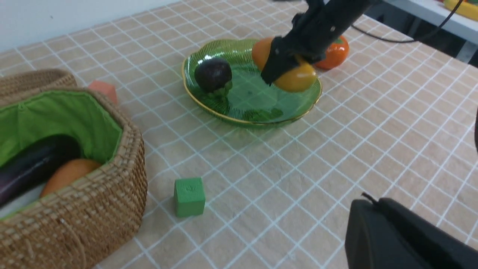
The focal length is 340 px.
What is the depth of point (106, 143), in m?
0.41
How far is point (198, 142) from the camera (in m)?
0.53
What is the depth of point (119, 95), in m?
0.58
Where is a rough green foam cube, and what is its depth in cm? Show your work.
Position in the image: (189, 196)
Endpoints: (187, 178), (191, 215)
Size in the image = sqrt((191 - 187)^2 + (215 - 178)^2) = 37 px
True size ≈ 4.7 cm
Distance from the camera = focal length * true size / size in the image = 340 * 4.7 / 37 = 43.2 cm
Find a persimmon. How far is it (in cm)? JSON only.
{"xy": [337, 50], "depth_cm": 67.6}
